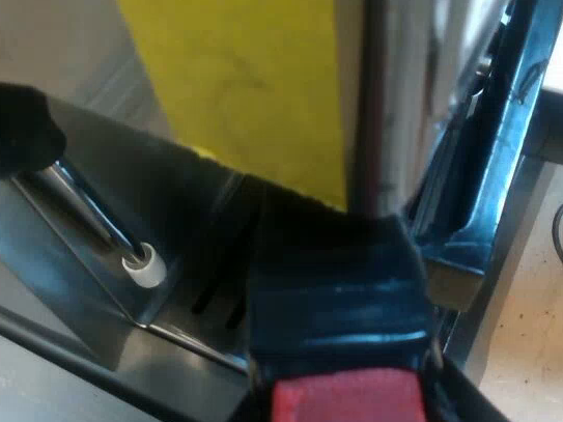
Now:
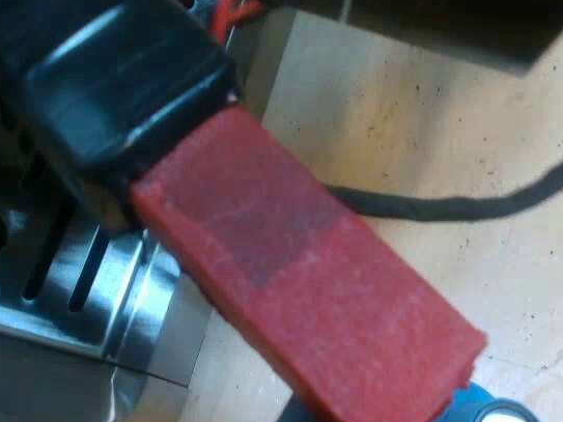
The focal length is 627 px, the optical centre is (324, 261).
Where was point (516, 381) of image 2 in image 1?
out of view
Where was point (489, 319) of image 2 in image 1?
out of view
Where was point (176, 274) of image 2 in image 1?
hidden
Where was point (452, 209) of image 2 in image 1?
out of view
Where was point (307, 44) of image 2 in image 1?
[554, 189]
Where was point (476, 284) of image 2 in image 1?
out of view
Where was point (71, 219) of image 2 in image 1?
hidden
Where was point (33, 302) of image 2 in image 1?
hidden
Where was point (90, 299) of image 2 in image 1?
hidden
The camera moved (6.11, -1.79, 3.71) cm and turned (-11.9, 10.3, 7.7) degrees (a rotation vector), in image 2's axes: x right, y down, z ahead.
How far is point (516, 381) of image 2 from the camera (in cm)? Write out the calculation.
In image 1: out of view, so can't triangulate
Depth by eye ≈ 27.2 cm
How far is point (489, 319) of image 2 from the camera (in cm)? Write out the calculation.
In image 1: out of view, so can't triangulate
Depth by eye ≈ 27.9 cm
